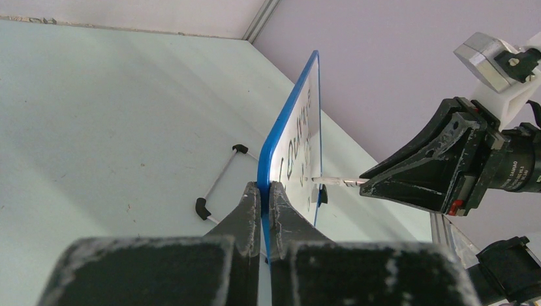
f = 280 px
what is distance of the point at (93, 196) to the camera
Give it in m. Maybe 0.255 m.
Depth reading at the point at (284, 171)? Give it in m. 0.181 m from the camera.
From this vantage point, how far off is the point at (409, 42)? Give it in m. About 0.686 m from the camera.
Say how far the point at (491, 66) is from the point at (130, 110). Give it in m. Somewhere around 0.377 m.
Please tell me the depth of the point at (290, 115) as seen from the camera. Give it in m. The camera is 0.195 m from the point at (290, 115).
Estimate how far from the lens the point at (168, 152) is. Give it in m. The depth is 0.346 m.
